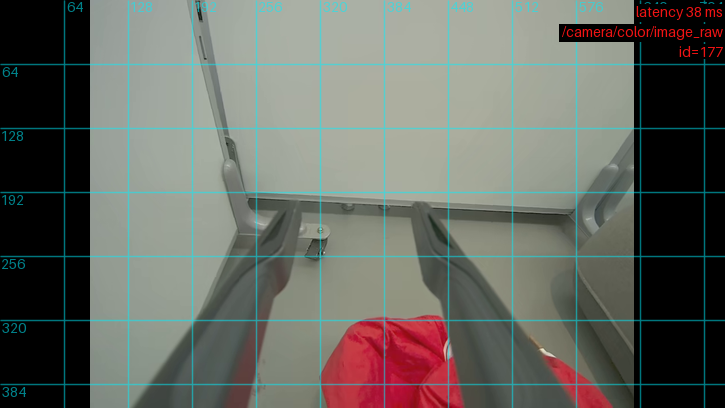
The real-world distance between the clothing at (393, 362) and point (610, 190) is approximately seventy-eight centimetres.
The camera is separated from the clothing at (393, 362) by forty-one centimetres.
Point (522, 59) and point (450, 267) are sixty-two centimetres apart.
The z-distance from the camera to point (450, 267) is eight centimetres.
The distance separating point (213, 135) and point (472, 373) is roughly fifty-one centimetres.
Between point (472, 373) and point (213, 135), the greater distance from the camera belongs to point (213, 135).
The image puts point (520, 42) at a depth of fifty-two centimetres.
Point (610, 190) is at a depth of seventy-six centimetres.
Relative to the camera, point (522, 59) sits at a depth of fifty-four centimetres.
